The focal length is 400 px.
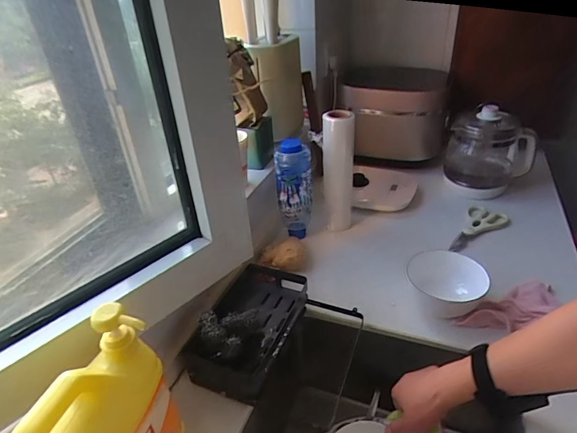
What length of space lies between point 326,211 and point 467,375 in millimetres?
478

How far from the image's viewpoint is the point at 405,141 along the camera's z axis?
3.743 ft

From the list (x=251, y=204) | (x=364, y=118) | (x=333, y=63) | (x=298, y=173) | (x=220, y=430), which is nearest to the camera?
(x=220, y=430)

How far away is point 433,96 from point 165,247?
91.8cm

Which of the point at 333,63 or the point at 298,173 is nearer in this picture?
the point at 298,173

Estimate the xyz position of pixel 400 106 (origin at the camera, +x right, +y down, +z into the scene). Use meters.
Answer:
(0.305, -0.298, 1.070)

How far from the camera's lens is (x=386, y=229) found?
86.1 centimetres

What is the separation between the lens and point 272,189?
0.89 metres

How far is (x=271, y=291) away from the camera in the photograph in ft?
2.22

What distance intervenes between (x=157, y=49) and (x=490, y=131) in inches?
29.51

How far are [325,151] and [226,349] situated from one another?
1.432 feet

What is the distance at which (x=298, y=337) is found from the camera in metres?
0.75

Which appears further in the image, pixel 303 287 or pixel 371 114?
pixel 371 114

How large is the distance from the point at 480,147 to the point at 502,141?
0.172 feet

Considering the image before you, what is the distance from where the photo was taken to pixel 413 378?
0.55 meters

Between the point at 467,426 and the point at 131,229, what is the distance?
65.7cm

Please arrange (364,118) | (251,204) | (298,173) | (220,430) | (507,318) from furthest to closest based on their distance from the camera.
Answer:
(364,118), (251,204), (298,173), (507,318), (220,430)

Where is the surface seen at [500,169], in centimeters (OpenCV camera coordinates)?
(51.5, -11.5, 96.1)

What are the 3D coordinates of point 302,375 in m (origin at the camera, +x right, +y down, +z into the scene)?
(0.026, 0.307, 0.764)

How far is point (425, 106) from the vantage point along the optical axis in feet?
3.69

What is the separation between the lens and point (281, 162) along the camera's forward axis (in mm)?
744

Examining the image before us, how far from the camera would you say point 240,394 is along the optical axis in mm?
528

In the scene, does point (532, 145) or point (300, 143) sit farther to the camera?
point (532, 145)
